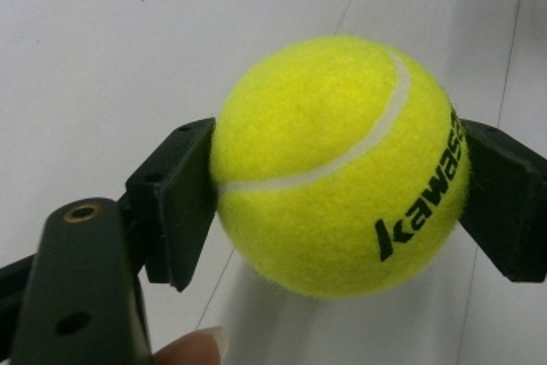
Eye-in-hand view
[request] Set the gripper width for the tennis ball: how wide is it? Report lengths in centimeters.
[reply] roughly 5.3 centimetres
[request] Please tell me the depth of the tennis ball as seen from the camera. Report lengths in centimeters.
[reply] roughly 6.0 centimetres
